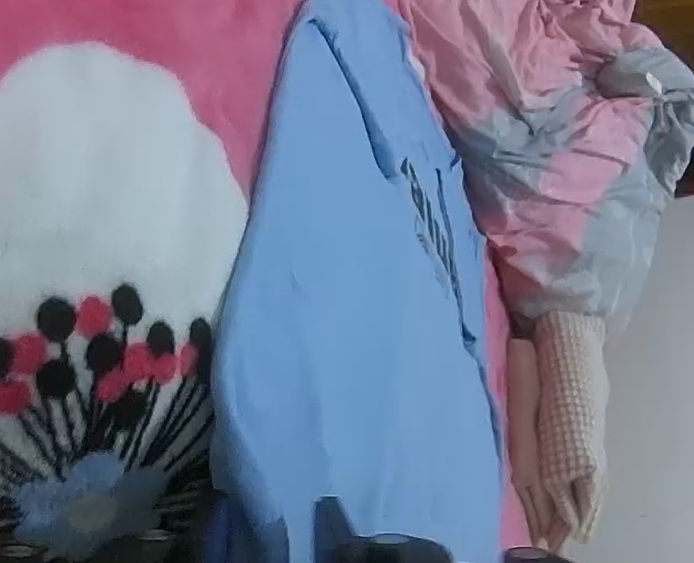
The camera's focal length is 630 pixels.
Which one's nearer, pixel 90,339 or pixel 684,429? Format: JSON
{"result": "pixel 90,339"}

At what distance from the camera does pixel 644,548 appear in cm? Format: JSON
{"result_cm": 142.2}

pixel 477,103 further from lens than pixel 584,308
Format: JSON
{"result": false}

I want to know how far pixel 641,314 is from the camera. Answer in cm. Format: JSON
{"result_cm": 192.9}

